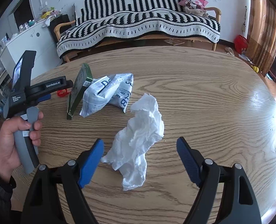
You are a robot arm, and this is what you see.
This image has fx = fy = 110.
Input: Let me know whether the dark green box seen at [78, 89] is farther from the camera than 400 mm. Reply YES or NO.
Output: NO
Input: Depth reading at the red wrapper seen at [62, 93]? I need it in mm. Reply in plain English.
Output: 242 mm, roughly.
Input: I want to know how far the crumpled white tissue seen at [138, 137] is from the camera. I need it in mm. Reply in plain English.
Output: It's roughly 139 mm from the lens.
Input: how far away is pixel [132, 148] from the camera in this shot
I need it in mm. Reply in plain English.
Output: The depth is 134 mm.
